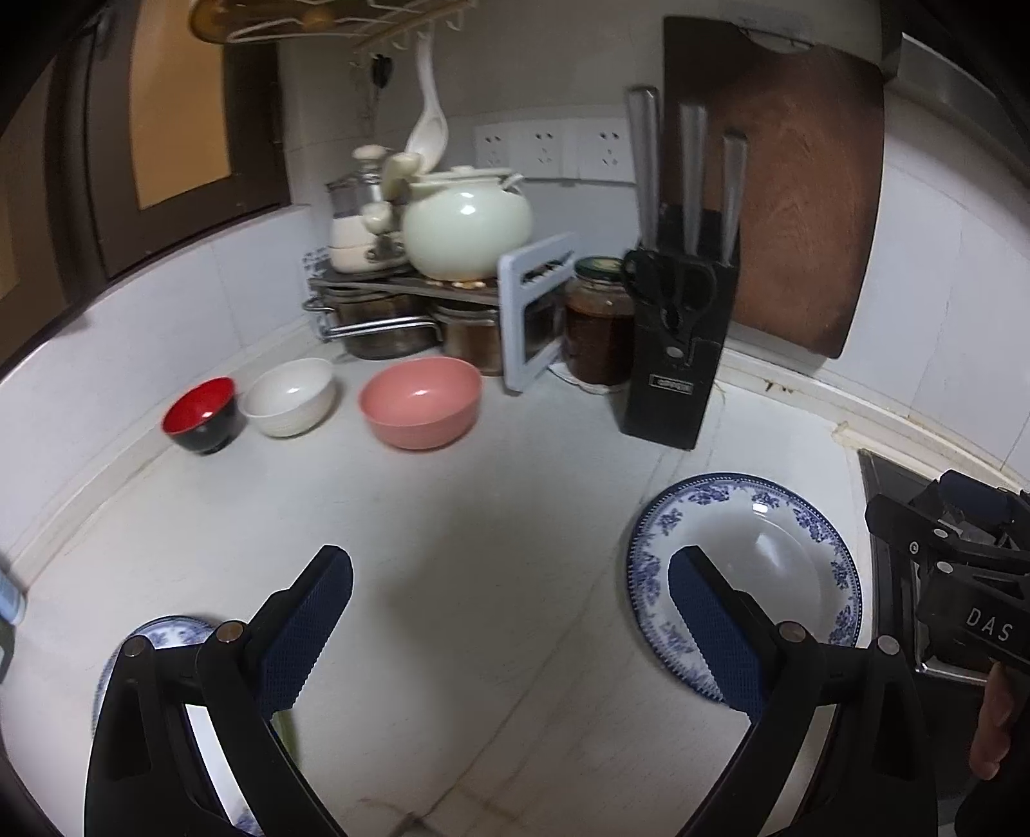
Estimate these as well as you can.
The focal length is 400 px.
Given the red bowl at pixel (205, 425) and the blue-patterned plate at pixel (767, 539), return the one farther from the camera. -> The red bowl sits farther back.
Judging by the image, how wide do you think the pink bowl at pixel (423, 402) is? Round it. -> Around 12 centimeters across.
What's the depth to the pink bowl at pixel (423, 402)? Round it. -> Close to 41 centimeters.
